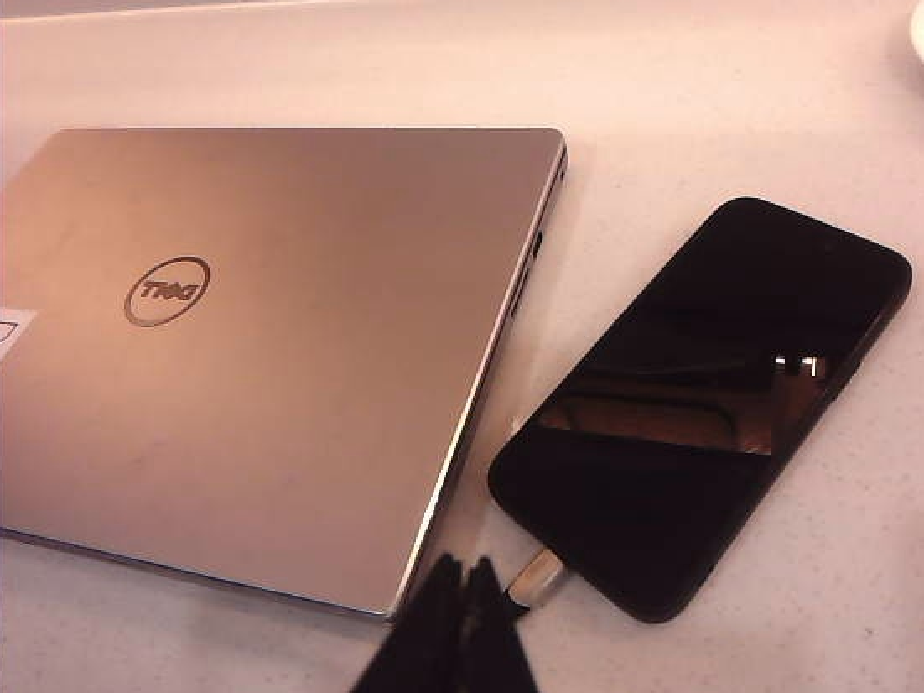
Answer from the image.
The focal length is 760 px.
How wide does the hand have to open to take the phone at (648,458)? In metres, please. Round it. Approximately 0.08 m
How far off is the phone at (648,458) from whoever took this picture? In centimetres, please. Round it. Approximately 26 cm
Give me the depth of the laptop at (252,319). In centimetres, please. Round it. Approximately 32 cm
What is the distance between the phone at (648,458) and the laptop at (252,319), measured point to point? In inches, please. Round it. Approximately 7 in
